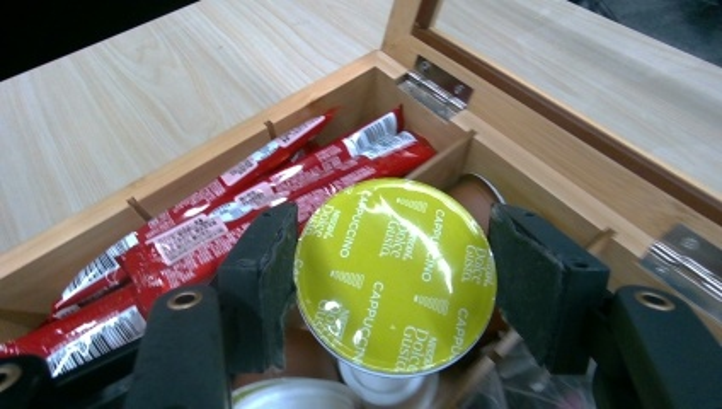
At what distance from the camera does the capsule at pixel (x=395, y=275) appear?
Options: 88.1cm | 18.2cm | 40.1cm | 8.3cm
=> 8.3cm
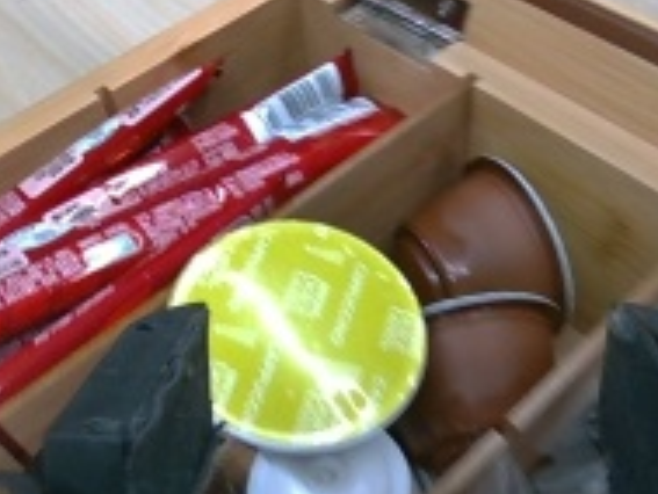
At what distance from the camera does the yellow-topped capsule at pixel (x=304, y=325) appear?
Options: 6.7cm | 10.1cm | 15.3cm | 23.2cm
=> 15.3cm
